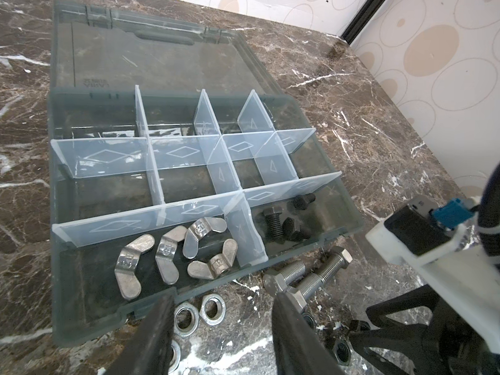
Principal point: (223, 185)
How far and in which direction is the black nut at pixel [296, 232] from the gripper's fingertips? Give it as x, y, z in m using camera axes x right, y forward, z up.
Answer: (0.086, 0.150, 0.002)
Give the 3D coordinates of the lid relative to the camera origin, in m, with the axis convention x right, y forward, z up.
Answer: (-0.155, 0.309, 0.187)
